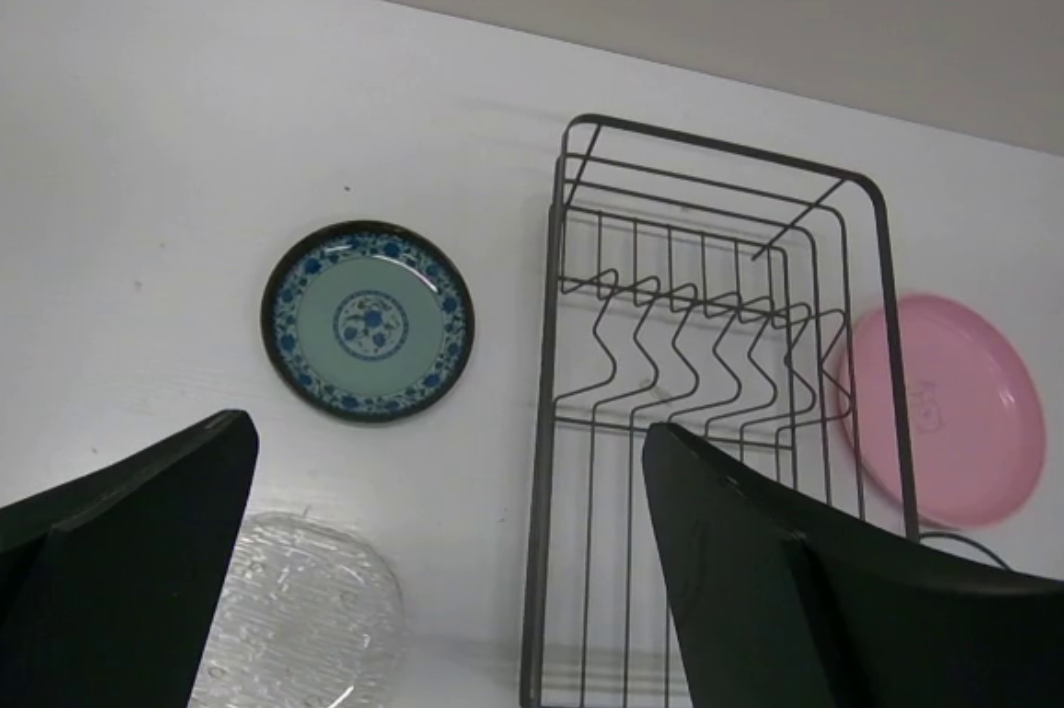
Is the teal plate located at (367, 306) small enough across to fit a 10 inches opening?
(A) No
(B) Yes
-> B
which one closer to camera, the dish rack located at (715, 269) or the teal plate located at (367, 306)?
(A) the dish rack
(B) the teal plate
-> B
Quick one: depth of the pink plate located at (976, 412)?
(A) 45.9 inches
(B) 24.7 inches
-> B
